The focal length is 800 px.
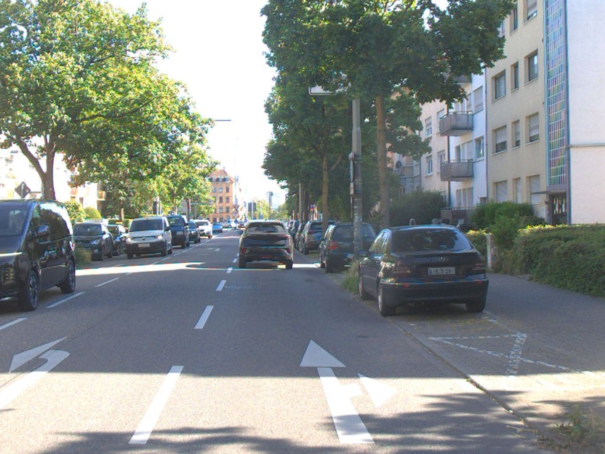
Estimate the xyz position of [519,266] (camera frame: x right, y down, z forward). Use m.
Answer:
(5.45, 0.94, 20.40)

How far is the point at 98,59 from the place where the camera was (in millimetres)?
31207

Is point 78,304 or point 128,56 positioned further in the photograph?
point 128,56

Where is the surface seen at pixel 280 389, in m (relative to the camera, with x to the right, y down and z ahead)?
(-0.21, 1.41, 7.32)

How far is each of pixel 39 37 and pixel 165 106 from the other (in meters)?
5.49

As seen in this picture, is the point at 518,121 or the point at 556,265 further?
the point at 518,121

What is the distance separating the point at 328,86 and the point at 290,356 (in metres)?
11.0

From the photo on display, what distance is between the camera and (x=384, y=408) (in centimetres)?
674

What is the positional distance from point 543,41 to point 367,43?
23.6 m

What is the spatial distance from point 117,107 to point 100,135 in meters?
2.21

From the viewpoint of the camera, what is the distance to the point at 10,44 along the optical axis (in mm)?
30462

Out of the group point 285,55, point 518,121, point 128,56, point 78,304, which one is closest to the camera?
point 78,304

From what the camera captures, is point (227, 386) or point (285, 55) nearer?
point (227, 386)

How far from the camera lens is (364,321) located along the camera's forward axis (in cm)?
1241

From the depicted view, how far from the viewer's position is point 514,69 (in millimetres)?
41357

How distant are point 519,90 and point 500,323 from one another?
3045 cm

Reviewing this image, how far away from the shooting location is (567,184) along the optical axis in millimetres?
34116

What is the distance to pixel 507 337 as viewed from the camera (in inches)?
414

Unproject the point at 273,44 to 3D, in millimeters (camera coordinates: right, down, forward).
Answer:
(-592, -3550, 16357)

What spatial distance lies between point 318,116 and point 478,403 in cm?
2713

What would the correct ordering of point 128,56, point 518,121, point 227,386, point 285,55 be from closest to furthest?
point 227,386
point 285,55
point 128,56
point 518,121

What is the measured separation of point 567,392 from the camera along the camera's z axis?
23.6 feet

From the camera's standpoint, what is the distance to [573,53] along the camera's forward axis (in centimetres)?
3376
